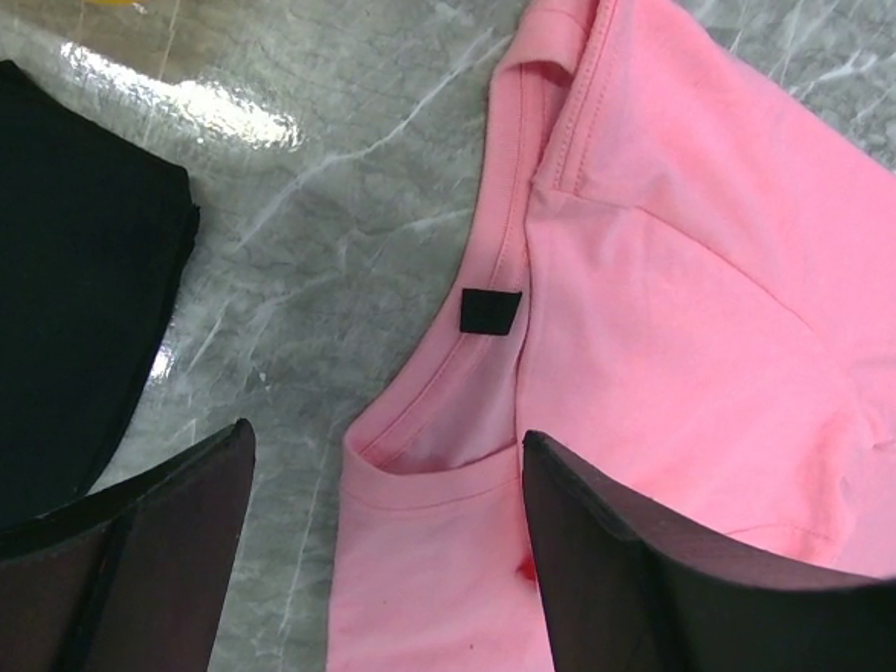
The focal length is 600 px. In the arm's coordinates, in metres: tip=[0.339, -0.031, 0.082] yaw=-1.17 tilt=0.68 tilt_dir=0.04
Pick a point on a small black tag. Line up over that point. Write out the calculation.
Small black tag: pixel (489, 312)
Spot straight below the gripper: (340, 371)
Gap right in the image ≈ 0.052 m
Gap up in the image ≈ 0.022 m
Image right, in the arm's axes = (cos(yaw), sin(yaw)) = (cos(-1.17), sin(-1.17)) = (0.390, -0.921)
Image up, in the arm's axes = (-sin(yaw), cos(yaw)) = (0.921, 0.390)
Move = gap right * image right + gap up * image up = 0.052 * (0.390, -0.921) + 0.022 * (0.921, 0.390) = (0.041, -0.039) m
New position = tip + move = (0.339, -0.031) + (0.041, -0.039) = (0.380, -0.070) m
Length of the move = sqrt(0.041^2 + (-0.039)^2) = 0.057 m
Already lined up (within 0.02 m)? 0.057 >= 0.02, so no
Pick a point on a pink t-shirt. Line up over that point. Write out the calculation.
Pink t-shirt: pixel (695, 240)
Spot straight below the gripper: (340, 371)
Gap right in the image ≈ 0.135 m
Gap up in the image ≈ 0.047 m
Image right, in the arm's axes = (cos(yaw), sin(yaw)) = (cos(-1.17), sin(-1.17)) = (0.390, -0.921)
Image up, in the arm's axes = (-sin(yaw), cos(yaw)) = (0.921, 0.390)
Move = gap right * image right + gap up * image up = 0.135 * (0.390, -0.921) + 0.047 * (0.921, 0.390) = (0.096, -0.106) m
New position = tip + move = (0.339, -0.031) + (0.096, -0.106) = (0.435, -0.137) m
Length of the move = sqrt(0.096^2 + (-0.106)^2) = 0.143 m
Already lined up (within 0.02 m)? 0.143 >= 0.02, so no
